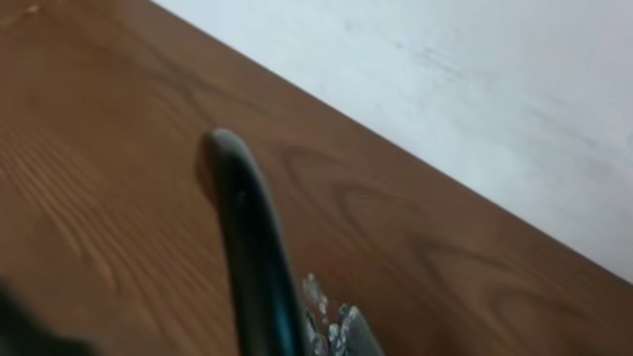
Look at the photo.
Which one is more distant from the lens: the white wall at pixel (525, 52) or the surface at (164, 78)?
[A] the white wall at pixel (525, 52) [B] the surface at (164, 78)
[B]
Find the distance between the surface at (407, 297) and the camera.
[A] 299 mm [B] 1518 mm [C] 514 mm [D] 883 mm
[C]
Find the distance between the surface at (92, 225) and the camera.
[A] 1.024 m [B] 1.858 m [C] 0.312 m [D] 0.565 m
[D]
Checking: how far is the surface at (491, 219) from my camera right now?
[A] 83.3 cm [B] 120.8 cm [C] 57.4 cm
[C]
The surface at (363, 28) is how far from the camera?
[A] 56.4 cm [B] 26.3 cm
[A]
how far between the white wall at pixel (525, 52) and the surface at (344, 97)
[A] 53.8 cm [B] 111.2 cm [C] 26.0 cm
[C]
